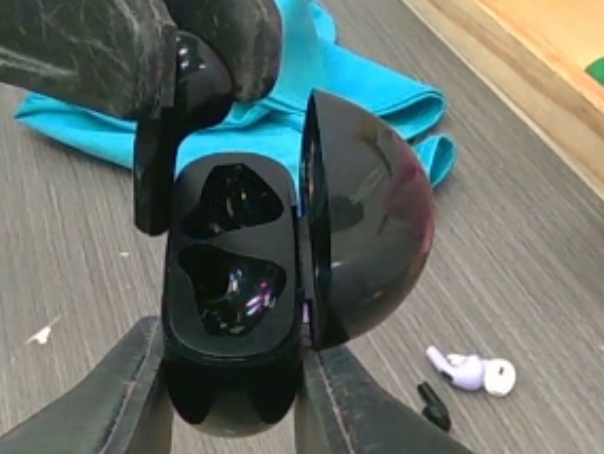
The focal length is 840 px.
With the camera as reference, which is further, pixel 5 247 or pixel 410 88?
pixel 410 88

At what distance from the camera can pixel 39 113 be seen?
0.538 meters

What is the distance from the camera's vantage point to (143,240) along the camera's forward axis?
1.568 ft

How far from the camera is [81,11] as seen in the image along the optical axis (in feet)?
0.362

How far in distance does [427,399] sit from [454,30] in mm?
329

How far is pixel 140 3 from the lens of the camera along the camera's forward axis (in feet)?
0.347

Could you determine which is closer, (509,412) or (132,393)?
(132,393)

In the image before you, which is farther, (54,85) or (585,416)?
(585,416)

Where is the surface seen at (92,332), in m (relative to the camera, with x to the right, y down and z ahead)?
(-0.109, 0.054, 0.425)

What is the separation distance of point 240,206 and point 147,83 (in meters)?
0.036

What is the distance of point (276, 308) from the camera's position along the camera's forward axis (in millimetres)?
119

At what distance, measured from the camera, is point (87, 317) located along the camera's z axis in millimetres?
433

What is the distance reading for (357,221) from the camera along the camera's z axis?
0.113m

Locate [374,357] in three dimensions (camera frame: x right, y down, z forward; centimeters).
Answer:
(3.5, 6.4, 41.4)

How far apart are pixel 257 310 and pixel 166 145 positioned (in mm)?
28

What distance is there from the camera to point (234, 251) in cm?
12.6

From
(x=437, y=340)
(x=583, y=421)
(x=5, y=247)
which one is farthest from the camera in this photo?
(x=5, y=247)

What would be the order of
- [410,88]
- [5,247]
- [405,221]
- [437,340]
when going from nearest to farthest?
1. [405,221]
2. [437,340]
3. [5,247]
4. [410,88]

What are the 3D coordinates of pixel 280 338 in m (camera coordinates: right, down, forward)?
(-0.003, 0.015, 0.116)

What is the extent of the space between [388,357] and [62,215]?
0.216 metres

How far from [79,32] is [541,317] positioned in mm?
365

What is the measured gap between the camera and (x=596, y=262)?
466 millimetres
